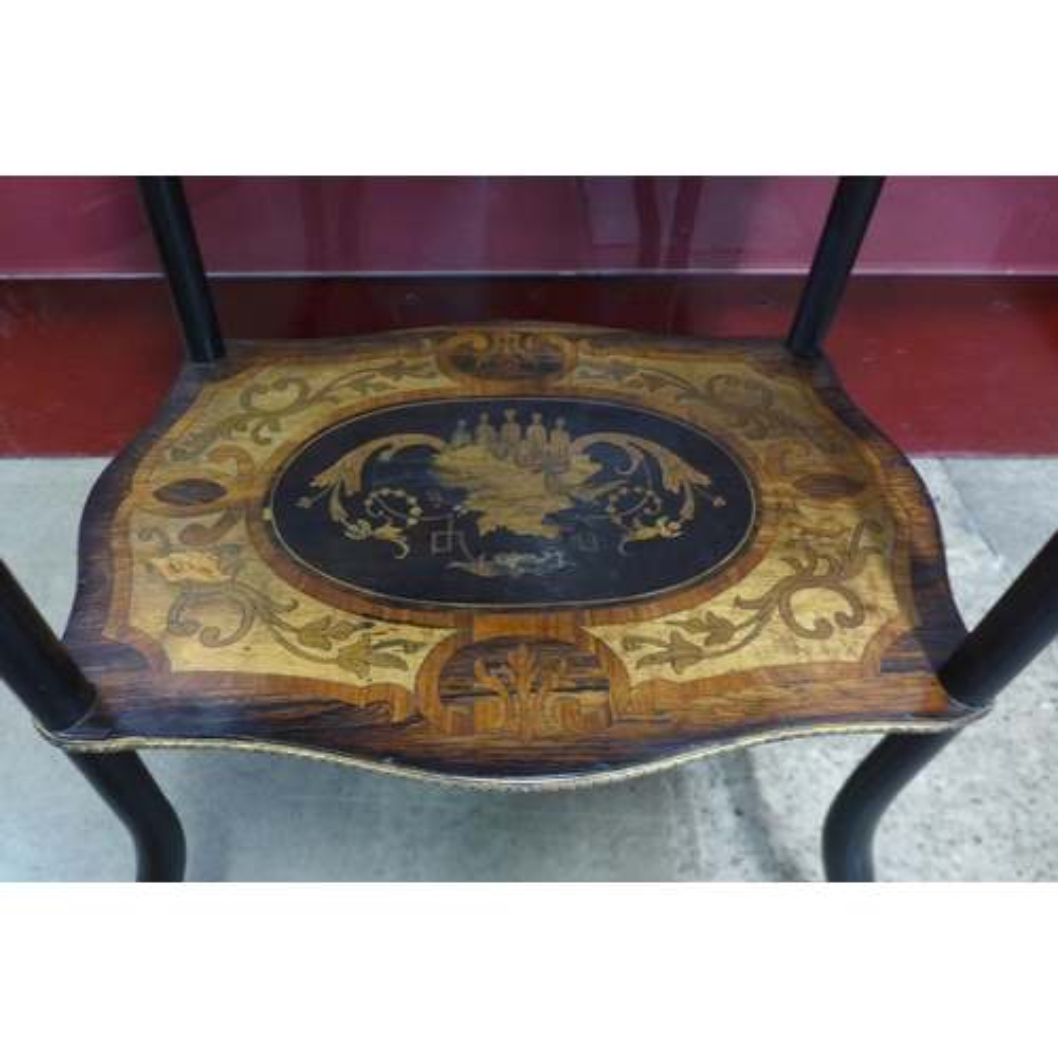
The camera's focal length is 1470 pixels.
[request] Give the true size of the marquetry inlaid tabletop along its longest axis. [inches] Answer in a sentence.
[reply] At its longest, the marquetry inlaid tabletop measures roughly 23.5 in.
[request] depth of the marquetry inlaid tabletop
[inches] Answer in a sentence.
[reply] Relative to the camera, the marquetry inlaid tabletop sits at a depth of 40.4 in.
[request] The vertical black support post at pixel 183,265 width in inches? Answer in a sentence.
[reply] The width across the vertical black support post at pixel 183,265 works out to 1.2 in.
[request] Does the ebonised turned leg at pixel 872,803 measure less than 2 in from side to side? Write 1 for yes and 0 for no.
[reply] 1
